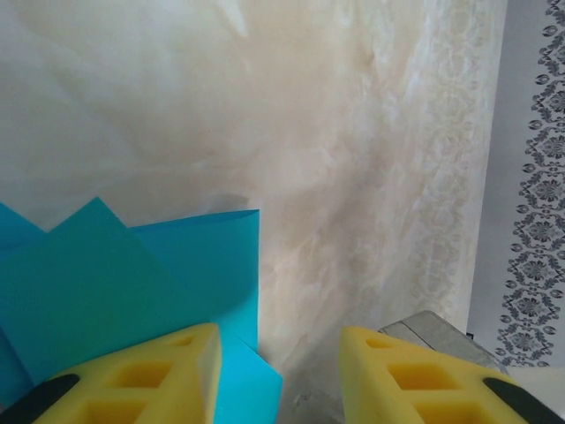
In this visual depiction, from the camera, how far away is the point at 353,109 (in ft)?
0.497

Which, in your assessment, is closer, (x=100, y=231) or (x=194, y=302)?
(x=100, y=231)

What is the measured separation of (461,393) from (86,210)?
0.075m

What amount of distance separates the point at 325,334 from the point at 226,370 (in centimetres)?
6.6

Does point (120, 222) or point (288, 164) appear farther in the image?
point (288, 164)

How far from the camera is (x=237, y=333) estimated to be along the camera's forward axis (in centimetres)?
10.6

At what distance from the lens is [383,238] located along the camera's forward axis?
0.654ft

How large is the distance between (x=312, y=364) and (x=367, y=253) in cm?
6.4

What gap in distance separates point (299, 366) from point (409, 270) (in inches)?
5.31

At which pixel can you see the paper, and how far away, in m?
(132, 275), 0.074 m

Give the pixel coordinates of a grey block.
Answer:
(433, 328)

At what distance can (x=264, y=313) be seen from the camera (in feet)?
0.397

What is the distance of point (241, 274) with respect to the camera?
0.338ft

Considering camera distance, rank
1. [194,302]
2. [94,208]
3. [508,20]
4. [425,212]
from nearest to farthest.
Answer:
[94,208]
[194,302]
[425,212]
[508,20]

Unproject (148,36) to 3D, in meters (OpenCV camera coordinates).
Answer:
(-0.028, -0.039, 0.075)

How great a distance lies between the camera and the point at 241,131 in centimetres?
10.1

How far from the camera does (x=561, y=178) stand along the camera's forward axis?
1.507ft

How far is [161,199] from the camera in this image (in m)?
0.083

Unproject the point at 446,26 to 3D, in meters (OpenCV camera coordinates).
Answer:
(0.118, -0.131, 0.240)
